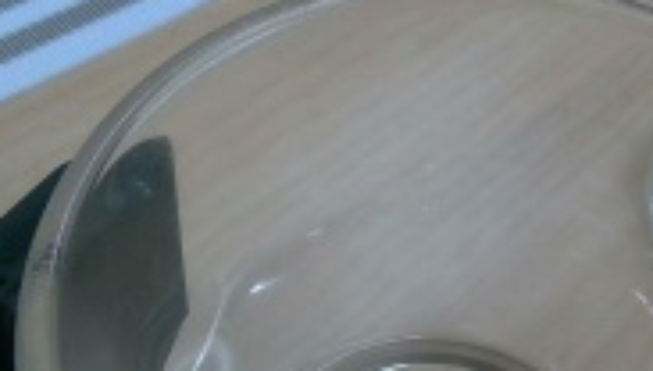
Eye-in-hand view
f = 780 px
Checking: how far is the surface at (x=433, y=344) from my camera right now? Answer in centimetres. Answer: 13.9 centimetres
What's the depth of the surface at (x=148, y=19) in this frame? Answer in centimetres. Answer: 24.2 centimetres
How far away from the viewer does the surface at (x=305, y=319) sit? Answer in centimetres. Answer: 13.6 centimetres
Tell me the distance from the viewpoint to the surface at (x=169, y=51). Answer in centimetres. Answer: 23.3 centimetres
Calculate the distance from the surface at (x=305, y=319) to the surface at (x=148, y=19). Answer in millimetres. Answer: 139 millimetres
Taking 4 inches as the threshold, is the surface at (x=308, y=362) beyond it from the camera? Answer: yes
